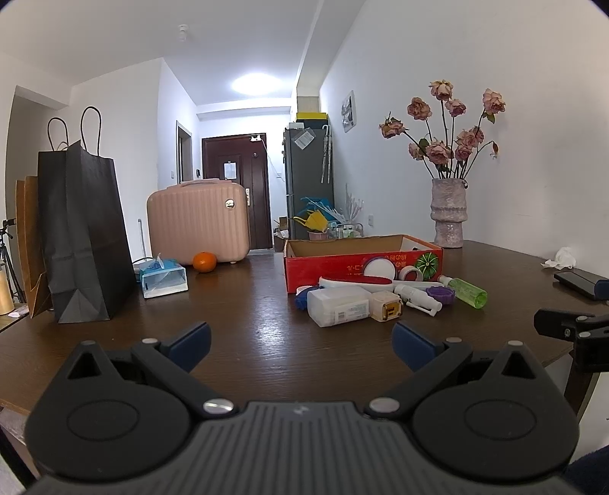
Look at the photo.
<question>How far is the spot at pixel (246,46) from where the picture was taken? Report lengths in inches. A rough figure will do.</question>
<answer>Close to 100 in.</answer>
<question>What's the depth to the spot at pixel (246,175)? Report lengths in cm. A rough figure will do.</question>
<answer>It's 491 cm away.</answer>
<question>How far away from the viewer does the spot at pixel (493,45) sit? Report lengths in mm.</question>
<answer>Depth: 644 mm.</answer>
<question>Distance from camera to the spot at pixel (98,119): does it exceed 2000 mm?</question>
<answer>yes</answer>
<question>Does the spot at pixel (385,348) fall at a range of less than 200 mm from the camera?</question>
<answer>no</answer>
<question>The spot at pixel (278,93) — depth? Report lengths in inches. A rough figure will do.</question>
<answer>Roughly 162 in.</answer>
